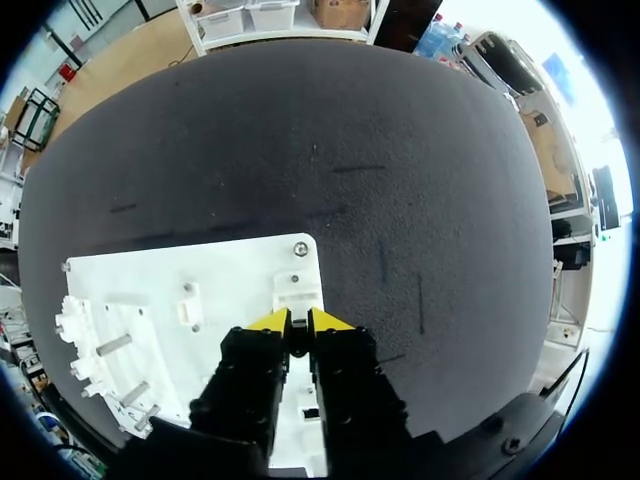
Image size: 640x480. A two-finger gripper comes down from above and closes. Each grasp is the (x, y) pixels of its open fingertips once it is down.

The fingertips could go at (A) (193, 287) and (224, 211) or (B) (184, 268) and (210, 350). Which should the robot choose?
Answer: B

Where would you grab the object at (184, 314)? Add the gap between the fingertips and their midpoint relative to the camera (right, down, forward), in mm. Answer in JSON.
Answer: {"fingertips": [[173, 309], [212, 312]], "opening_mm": 34, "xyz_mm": [-83, 56, 128]}

